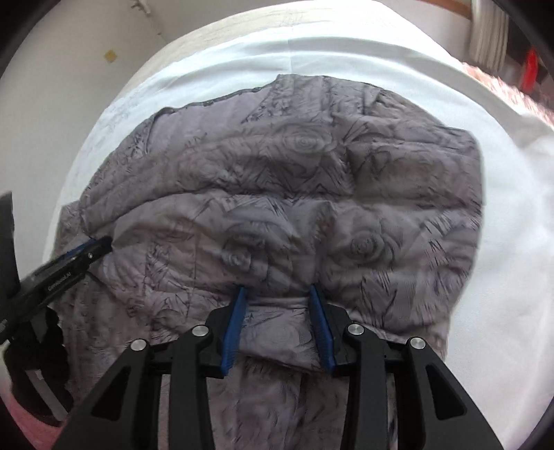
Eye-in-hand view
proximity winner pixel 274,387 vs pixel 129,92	Pixel 274,387.
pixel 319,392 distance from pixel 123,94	82.0 centimeters.
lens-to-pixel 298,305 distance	10.9 centimeters.
